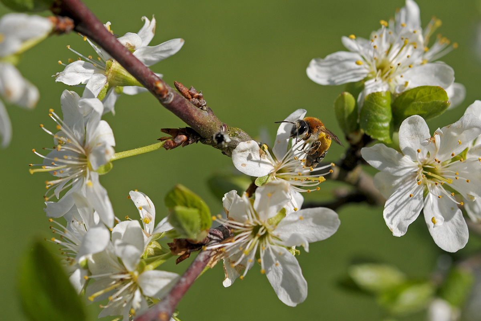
What is the real-world size of the white petal near column 308, row 226 at its longest? Measure in mm.
11 mm
I want to know how far the green leaf near column 407, row 297 is from the camera.
Options: 149 mm | 91 mm
149 mm
At what distance from the camera does the blurred green leaf near column 376, row 277 appear?
Options: 240 mm | 102 mm | 367 mm | 157 mm
157 mm
What depth does the camera see the brown scale on branch near column 178, row 137 at?
Options: 105 mm | 148 mm
105 mm
How wide is the green leaf near column 407, row 297 from the gripper's point of view? Measure in mm.
8 mm
